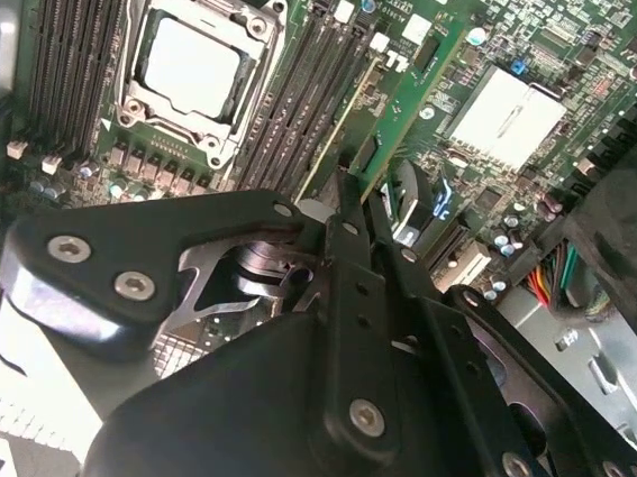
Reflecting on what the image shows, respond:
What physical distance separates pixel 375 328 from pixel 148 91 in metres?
0.205

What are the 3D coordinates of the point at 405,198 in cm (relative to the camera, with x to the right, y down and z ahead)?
(4.0, -1.9, 20.7)

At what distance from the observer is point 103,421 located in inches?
2.57

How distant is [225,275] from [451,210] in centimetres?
19.2

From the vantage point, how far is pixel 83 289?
0.069 meters

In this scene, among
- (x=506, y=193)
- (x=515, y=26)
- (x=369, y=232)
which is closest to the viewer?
(x=369, y=232)

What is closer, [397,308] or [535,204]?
[397,308]

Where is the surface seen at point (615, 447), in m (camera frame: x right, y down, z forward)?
(0.059, 0.042, 0.089)

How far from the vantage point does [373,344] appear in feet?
0.269

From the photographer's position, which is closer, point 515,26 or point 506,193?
point 515,26

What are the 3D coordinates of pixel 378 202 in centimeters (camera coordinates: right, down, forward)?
(2.1, -1.3, 15.7)

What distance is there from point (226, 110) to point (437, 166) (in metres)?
0.123

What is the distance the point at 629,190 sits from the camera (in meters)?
0.206

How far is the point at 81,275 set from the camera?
0.071m

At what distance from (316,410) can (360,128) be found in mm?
200

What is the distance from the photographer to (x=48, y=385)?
0.240ft

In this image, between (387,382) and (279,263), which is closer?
(387,382)

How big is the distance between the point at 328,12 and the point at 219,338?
0.219 metres

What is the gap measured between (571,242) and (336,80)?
0.158 m

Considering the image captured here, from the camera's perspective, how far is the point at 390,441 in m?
0.065

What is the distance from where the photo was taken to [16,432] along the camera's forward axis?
0.215 meters

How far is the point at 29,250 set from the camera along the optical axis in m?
0.070

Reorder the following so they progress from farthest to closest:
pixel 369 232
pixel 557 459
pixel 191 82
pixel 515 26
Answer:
pixel 191 82, pixel 515 26, pixel 369 232, pixel 557 459
